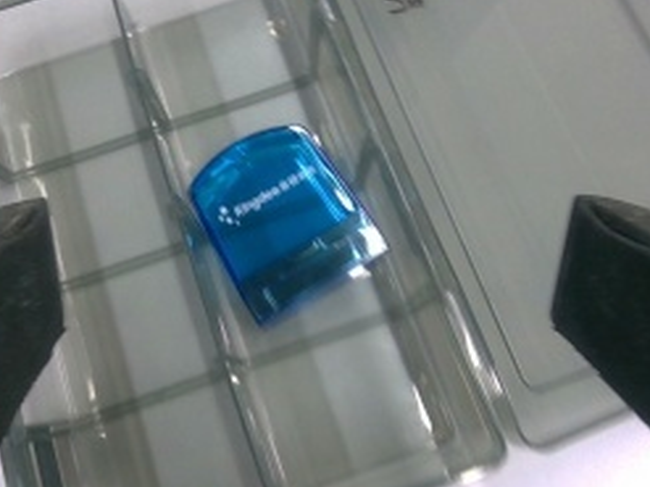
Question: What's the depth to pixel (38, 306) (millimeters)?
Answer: 81 mm.

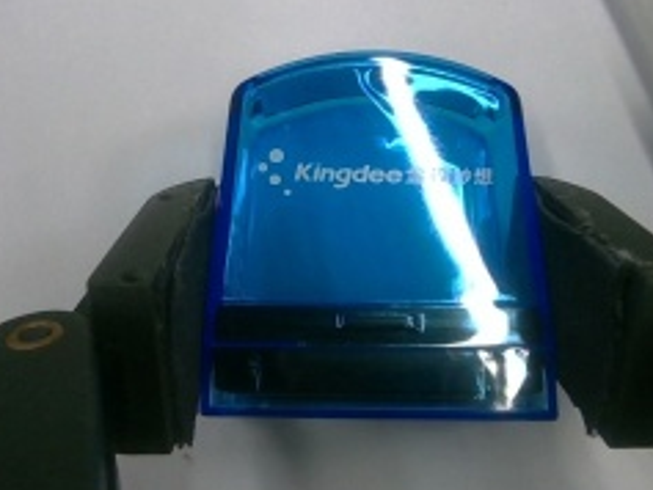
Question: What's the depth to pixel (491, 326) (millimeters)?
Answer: 81 mm.

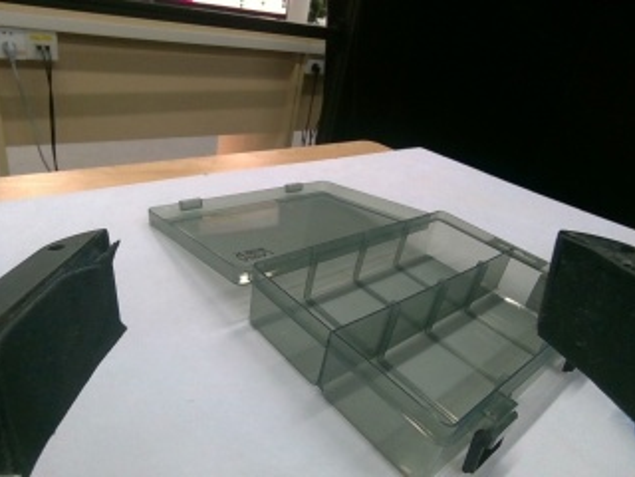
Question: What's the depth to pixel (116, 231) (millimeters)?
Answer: 322 mm.

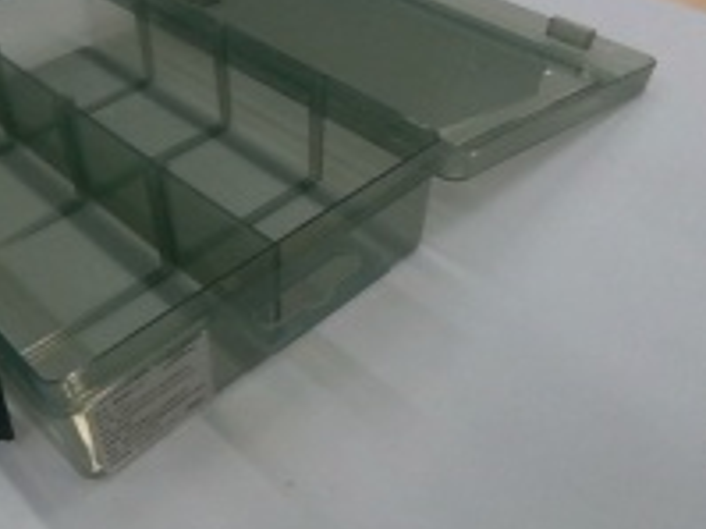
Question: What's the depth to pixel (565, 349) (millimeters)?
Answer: 220 mm.

